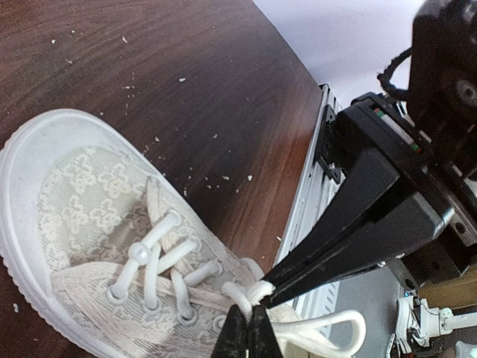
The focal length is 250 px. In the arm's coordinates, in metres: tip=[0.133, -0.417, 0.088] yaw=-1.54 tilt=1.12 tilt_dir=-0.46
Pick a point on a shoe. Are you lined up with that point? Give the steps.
Shoe: pixel (108, 253)
Where the gripper would land, going straight down: (162, 310)
Error right in the image ≈ -0.048 m
Error up in the image ≈ 0.023 m
Image right, in the arm's axes = (cos(yaw), sin(yaw)) = (cos(-1.54), sin(-1.54)) = (0.031, -1.000)
Image up, in the arm's axes = (-sin(yaw), cos(yaw)) = (1.000, 0.031)
Move = error right * image right + error up * image up = -0.048 * (0.031, -1.000) + 0.023 * (1.000, 0.031) = (0.022, 0.049) m
Target = tip + move = (0.133, -0.417) + (0.022, 0.049) = (0.155, -0.368) m
Length of the move = sqrt(0.022^2 + 0.049^2) = 0.054 m
Lined up (within 0.02 m)? 0.054 >= 0.02, so no
